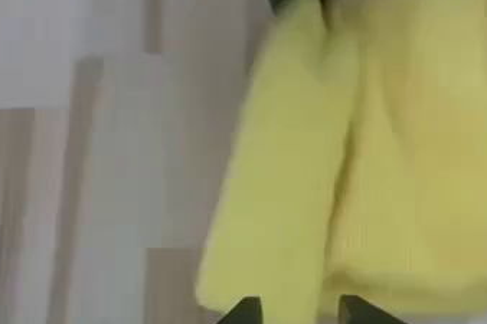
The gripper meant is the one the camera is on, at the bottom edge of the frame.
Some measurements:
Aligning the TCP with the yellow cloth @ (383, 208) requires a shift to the right.
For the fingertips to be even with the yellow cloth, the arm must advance 0.081 metres.
